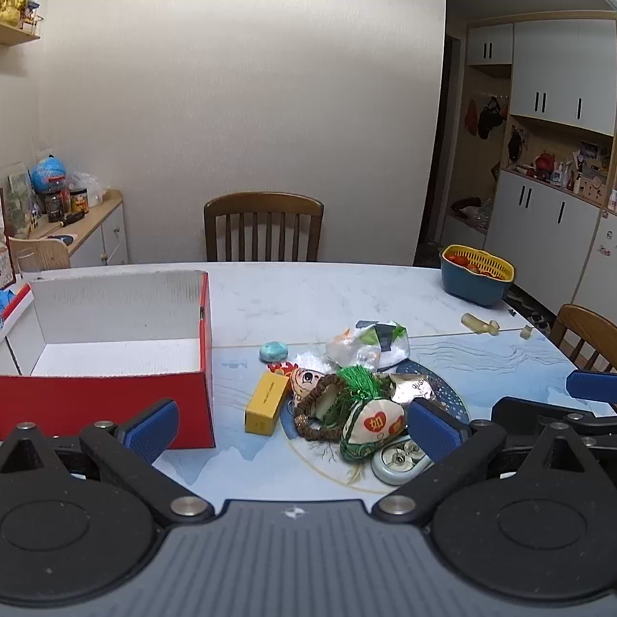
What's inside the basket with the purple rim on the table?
The rim is yellow; reddish items are inside.
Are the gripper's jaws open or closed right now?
They are open.
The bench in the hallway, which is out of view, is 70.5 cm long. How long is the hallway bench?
The hallway bench is 70.5 cm long.
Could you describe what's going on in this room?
A gripper is facing a dining table with an open cardboard box on the left and a pile of assorted small items in the middle. A basket sits at the far right of the table, with wooden chairs around it. Behind are a plain wall, a sideboard with jars and a globe, and tall white cabinets.
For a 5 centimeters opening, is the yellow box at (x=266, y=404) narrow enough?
yes
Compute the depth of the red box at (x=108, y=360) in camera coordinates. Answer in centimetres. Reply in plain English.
The depth of the red box at (x=108, y=360) is 45.6 centimeters.
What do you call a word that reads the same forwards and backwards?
A palindrome
